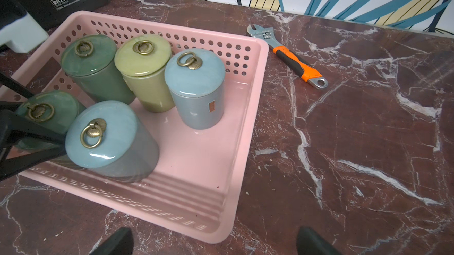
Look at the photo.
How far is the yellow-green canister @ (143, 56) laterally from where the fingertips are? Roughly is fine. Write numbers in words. Ten centimetres left.
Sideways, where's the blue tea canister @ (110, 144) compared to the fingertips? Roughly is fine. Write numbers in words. Eleven centimetres left.
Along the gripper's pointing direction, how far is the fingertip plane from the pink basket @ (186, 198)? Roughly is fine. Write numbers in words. Twelve centimetres.
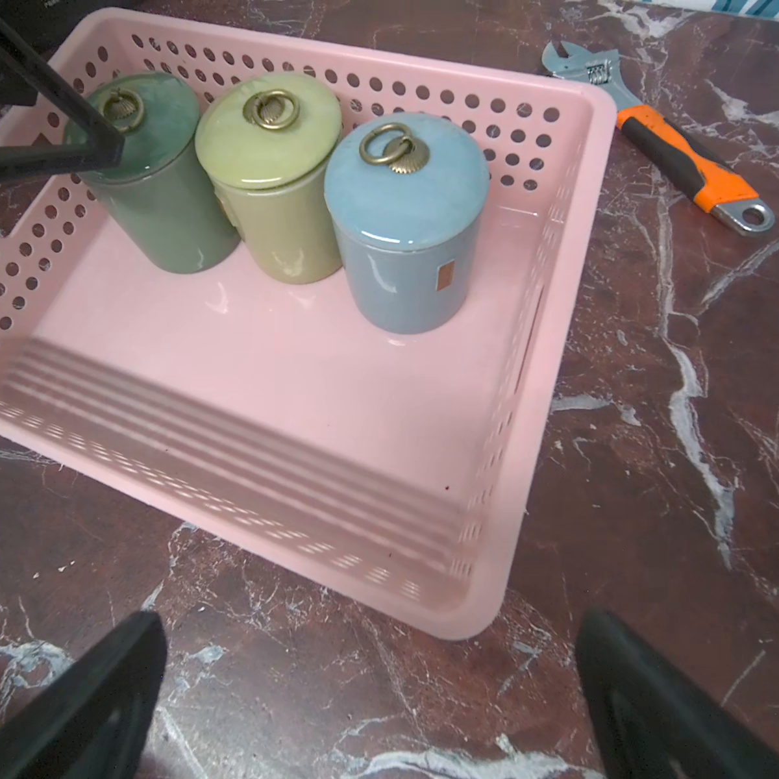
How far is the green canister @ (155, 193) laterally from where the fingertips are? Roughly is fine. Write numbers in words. Twelve centimetres left.
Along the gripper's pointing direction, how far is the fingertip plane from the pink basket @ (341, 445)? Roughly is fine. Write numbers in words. Fifteen centimetres.
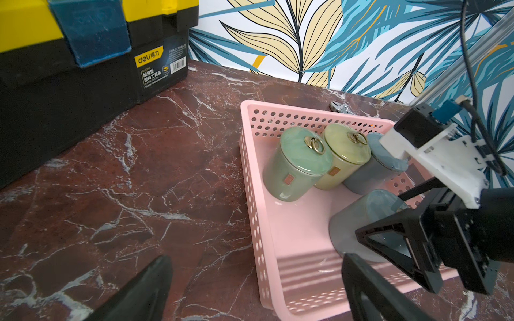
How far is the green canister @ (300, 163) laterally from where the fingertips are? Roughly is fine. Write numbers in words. Six centimetres right.
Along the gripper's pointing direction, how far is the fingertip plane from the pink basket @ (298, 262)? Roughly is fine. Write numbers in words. Ten centimetres.
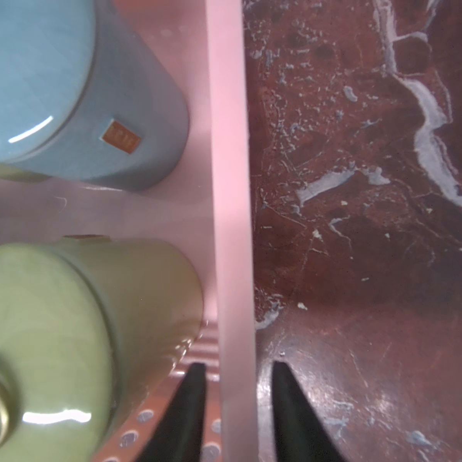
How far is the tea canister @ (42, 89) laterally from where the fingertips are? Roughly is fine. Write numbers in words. Six centimetres left.
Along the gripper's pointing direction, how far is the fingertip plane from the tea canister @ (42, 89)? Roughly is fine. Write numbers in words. Three centimetres.
